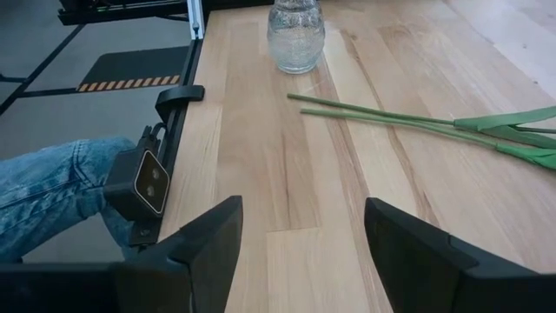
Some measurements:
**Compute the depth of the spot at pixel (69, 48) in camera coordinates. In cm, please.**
I'd estimate 230.4 cm.

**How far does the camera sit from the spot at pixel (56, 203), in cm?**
About 48.2 cm from the camera.

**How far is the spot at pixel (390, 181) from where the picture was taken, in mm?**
Around 257 mm.

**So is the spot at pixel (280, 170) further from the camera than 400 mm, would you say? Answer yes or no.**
No.

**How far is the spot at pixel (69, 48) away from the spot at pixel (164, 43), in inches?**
I get 32.2 in.

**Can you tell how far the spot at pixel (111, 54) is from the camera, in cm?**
Around 218.3 cm.

